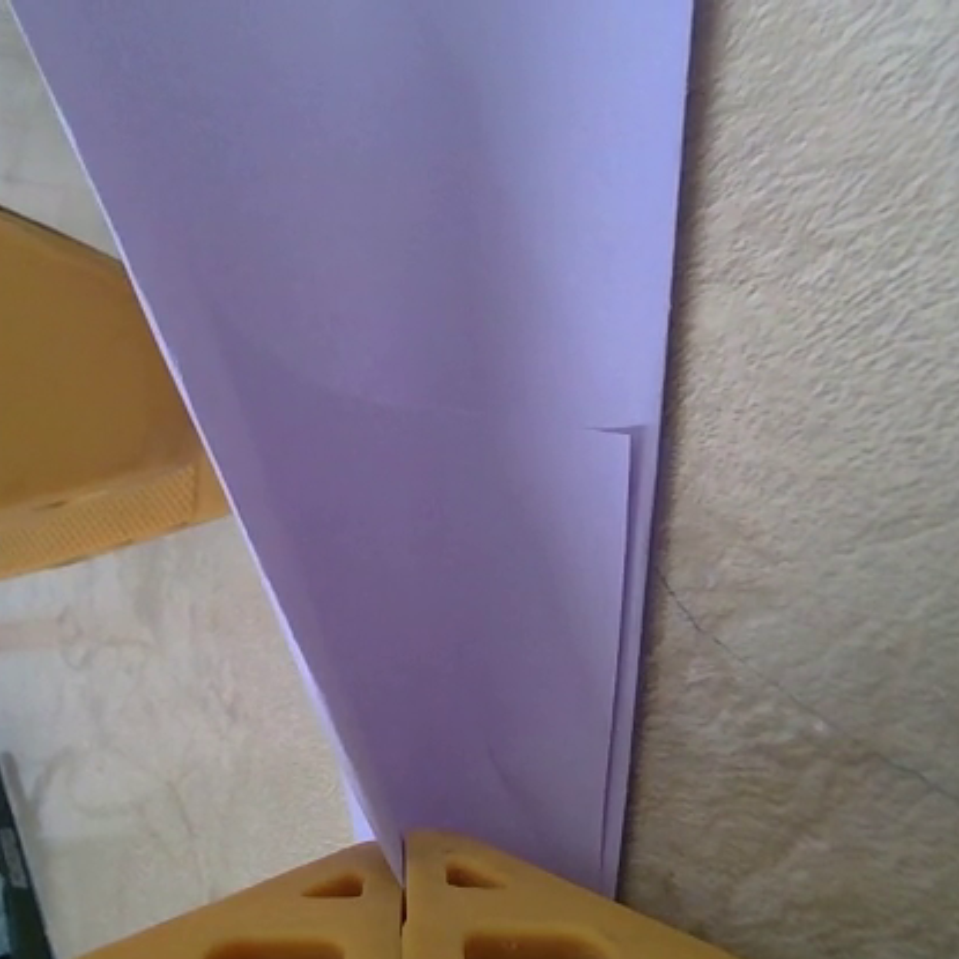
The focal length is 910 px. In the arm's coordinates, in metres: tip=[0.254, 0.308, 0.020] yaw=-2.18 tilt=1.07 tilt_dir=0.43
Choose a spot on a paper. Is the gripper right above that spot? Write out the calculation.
Paper: pixel (391, 213)
Where the gripper would land: (496, 857)
Offset right in the image ≈ -0.004 m
Offset up in the image ≈ 0.070 m
Image right, in the arm's axes = (cos(yaw), sin(yaw)) = (cos(-2.18), sin(-2.18)) = (-0.572, -0.820)
Image up, in the arm's axes = (-sin(yaw), cos(yaw)) = (0.820, -0.572)
Move = offset right · image right + offset up · image up = -0.004 · (-0.572, -0.820) + 0.070 · (0.820, -0.572) = (0.060, -0.037) m
Target = tip + move = (0.254, 0.308) + (0.060, -0.037) = (0.314, 0.271) m
Distance to move = √(0.060² + (-0.037)²) = 0.070 m
Lined up (within 0.02 m)? 0.070 ≥ 0.02, so no
